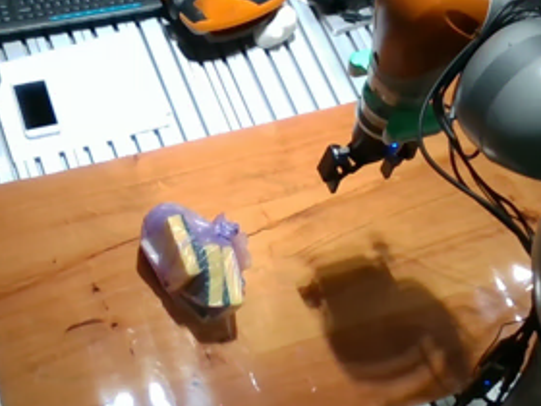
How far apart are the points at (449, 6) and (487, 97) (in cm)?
14.7
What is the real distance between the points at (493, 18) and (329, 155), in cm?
32.6
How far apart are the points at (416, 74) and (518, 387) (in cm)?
38.8
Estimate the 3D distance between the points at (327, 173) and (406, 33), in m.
0.31
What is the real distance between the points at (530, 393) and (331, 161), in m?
0.48
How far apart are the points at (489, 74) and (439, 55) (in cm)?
14.9
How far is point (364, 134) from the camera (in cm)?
121.3
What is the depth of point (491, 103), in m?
0.87
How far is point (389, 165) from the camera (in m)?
1.34
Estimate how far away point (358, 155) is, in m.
1.26
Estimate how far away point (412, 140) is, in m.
1.28
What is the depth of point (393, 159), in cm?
129.0
